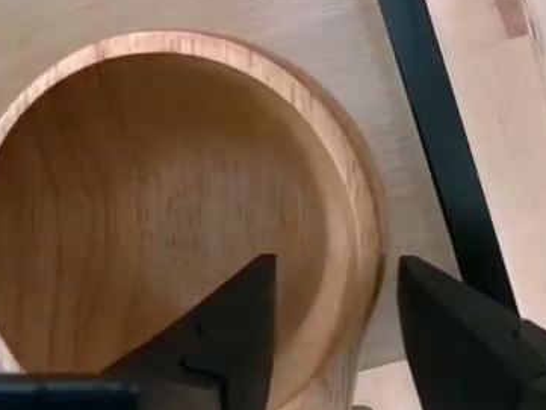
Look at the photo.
Does the wooden cup appear on the right-hand side relative to the gripper? Write 1 for yes and 0 for no.
=> 0
Along the viewing direction, how far away is the wooden cup in cm? Round it.
=> 13 centimetres
Give the vertical distance between the gripper's pointing direction and the wooden cup in the hand-mounted camera view. [cm] Round it.
=> up by 2 centimetres
